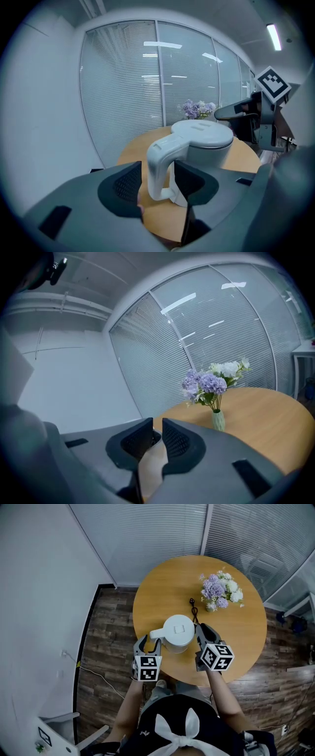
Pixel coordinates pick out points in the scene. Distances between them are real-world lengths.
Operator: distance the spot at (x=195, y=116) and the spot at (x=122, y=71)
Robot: 35.0 inches
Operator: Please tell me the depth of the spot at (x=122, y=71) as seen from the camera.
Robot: 27.0 inches
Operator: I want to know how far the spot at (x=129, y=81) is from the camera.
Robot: 29.2 inches
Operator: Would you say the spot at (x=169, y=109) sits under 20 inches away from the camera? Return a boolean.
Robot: False
